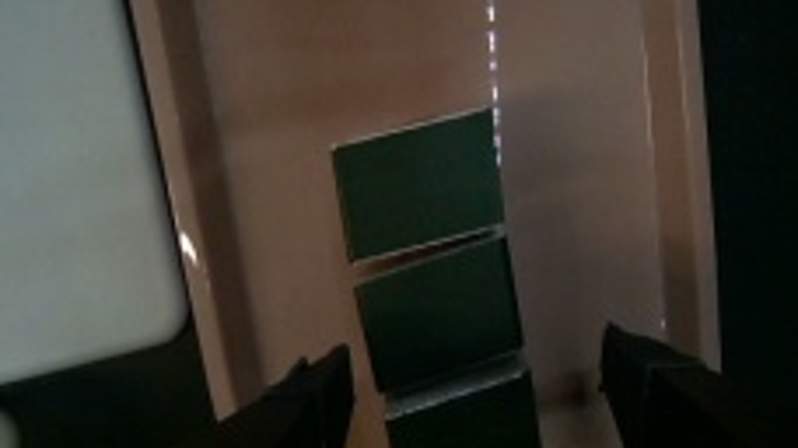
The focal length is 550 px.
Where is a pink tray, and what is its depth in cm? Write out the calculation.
Location: (246, 64)
Edges: (197, 311), (710, 273)
Span in the image = √((710 - 197)² + (311 - 273)²) = 514 px
Actual span ≈ 15.7 cm
Distance from the camera = focal length · actual span / span in the image = 550 · 15.7 / 514 = 16.8 cm
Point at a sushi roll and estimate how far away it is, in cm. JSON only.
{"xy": [449, 344], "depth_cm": 12.5}
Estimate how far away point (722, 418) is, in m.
0.094
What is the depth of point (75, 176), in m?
0.158
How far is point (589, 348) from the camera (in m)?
0.180
